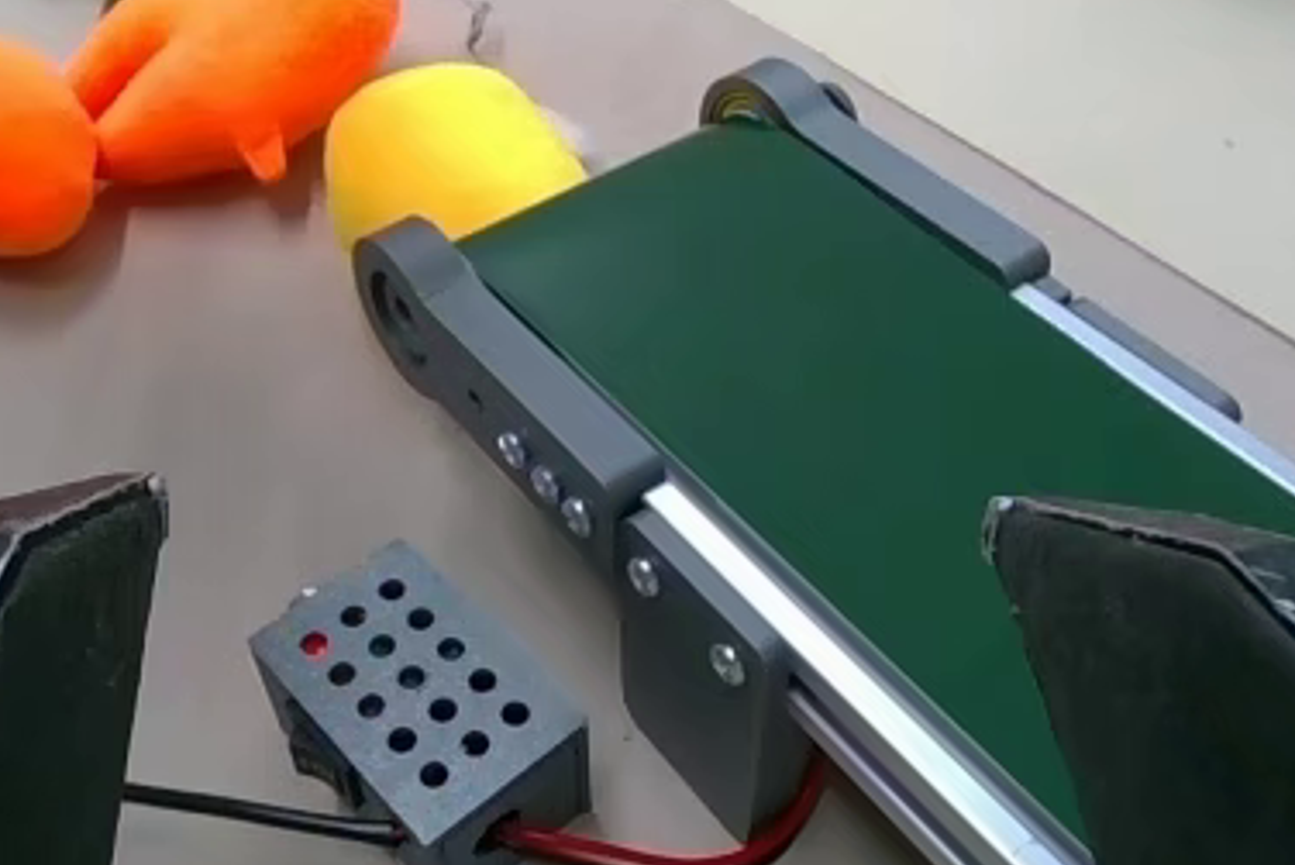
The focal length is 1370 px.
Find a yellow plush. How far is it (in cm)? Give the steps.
Location: (446, 146)
Edges: (324, 186), (552, 117)
Size in pixels = √((552 − 324)² + (186 − 117)²) = 238 px
Actual size ≈ 6.5 cm
Distance = focal length × actual size / size in pixels = 1370 × 6.5 / 238 = 37.4 cm
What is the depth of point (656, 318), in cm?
27.3
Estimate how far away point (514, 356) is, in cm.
26.6
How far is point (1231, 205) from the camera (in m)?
0.380
